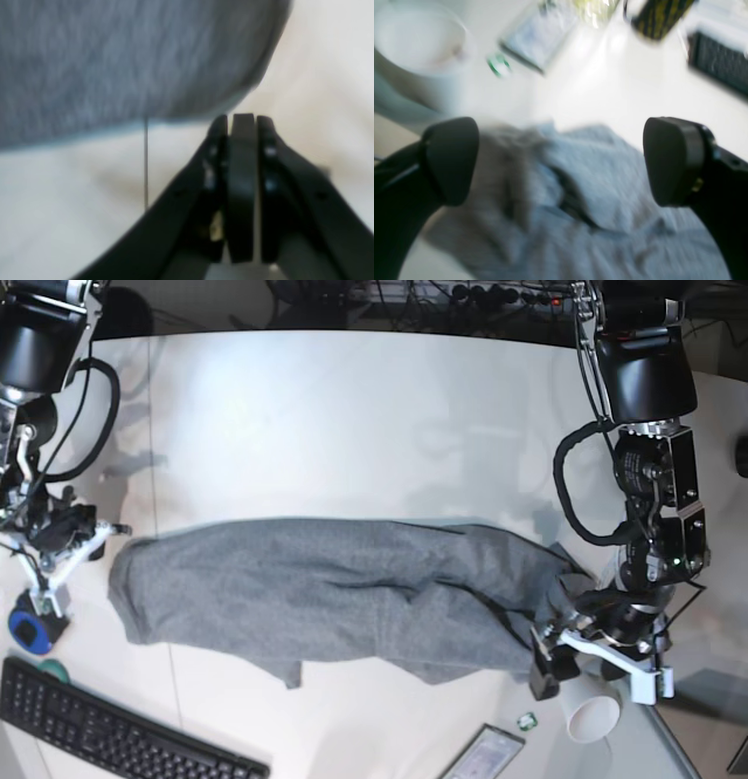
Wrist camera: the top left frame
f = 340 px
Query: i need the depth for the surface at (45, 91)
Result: 0.168 m
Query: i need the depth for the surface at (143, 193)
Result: 0.185 m
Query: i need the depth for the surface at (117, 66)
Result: 0.157 m
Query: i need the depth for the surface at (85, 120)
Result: 0.169 m
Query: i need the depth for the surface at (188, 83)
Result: 0.148 m
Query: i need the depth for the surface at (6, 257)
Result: 0.210 m
